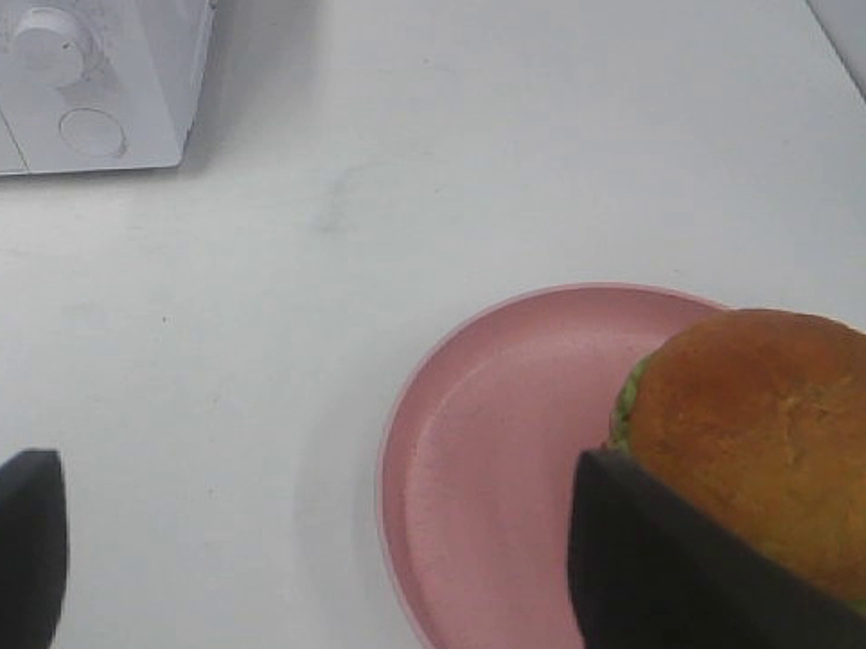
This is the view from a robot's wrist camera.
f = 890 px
> Horizontally in the image, which side of the gripper is the burger at (769, 439) on?
[A] left
[B] right
B
> From the camera's view, to reach the pink plate at (500, 475), which way must the burger at (769, 439) travel horizontally?
[A] right
[B] left
B
